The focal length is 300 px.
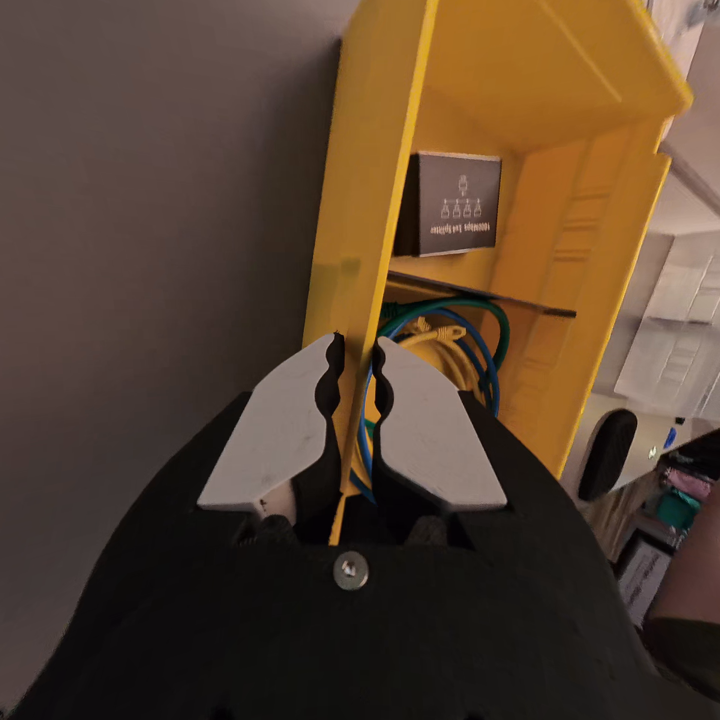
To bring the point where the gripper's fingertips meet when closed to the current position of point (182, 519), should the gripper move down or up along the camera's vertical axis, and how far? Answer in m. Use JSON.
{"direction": "down", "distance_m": 0.041}

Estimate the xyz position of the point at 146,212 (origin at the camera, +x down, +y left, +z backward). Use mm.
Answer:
(-75, 109, -154)

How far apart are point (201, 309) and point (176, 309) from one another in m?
0.013

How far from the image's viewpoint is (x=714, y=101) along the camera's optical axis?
42.2 centimetres

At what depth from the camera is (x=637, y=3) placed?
0.139 m

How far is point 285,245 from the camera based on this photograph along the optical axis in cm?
19.2

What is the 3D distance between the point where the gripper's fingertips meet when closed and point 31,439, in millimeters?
175

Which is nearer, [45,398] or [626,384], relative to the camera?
[45,398]

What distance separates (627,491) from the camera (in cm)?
317.4

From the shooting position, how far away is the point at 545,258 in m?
0.248

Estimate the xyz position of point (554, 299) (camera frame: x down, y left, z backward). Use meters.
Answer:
(-0.049, -0.156, -0.242)

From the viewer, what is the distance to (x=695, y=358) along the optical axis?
447mm

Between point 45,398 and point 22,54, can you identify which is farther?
point 45,398

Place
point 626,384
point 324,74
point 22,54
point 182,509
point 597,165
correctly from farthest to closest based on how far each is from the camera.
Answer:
point 626,384 → point 597,165 → point 324,74 → point 22,54 → point 182,509

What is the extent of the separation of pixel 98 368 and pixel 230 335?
68mm

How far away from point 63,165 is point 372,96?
0.464 ft

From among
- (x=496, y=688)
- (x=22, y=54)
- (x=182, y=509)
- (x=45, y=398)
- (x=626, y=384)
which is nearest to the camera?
(x=496, y=688)

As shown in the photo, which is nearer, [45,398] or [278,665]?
[278,665]

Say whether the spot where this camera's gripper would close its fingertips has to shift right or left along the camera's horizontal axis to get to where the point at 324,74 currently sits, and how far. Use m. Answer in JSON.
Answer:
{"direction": "left", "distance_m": 0.020}

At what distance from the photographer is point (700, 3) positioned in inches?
12.65

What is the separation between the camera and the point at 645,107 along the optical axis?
0.620ft

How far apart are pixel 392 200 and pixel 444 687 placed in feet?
0.415

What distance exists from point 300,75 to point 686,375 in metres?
0.633

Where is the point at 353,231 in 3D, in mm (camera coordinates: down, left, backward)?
(-61, 3, -142)

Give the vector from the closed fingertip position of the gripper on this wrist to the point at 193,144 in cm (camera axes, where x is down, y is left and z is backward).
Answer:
(-10.2, 8.6, -1.2)

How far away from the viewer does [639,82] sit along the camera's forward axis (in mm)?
174

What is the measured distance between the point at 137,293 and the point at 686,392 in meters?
0.699
